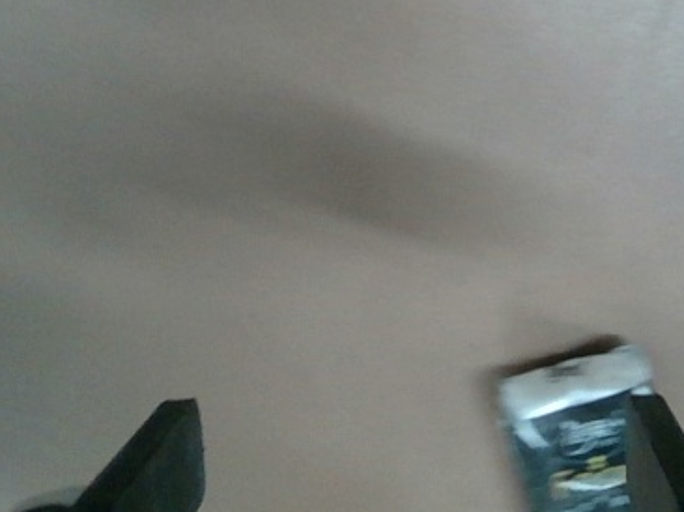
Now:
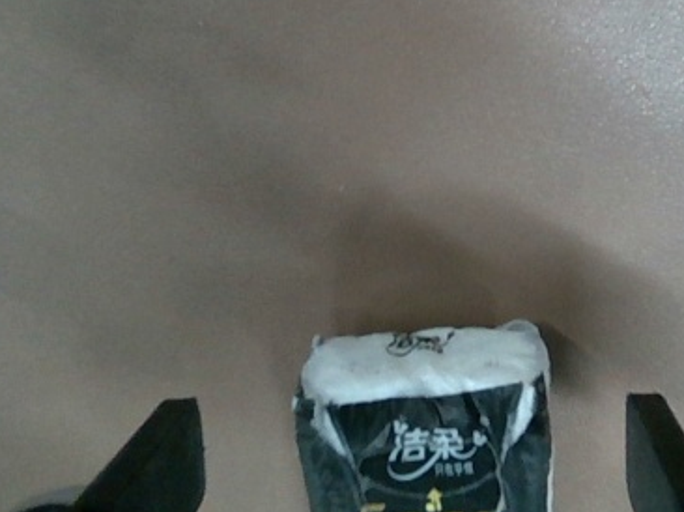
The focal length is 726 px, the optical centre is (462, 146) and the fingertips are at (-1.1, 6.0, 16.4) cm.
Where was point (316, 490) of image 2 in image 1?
[524, 471]
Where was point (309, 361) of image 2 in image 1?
[500, 395]
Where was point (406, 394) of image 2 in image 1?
[568, 405]
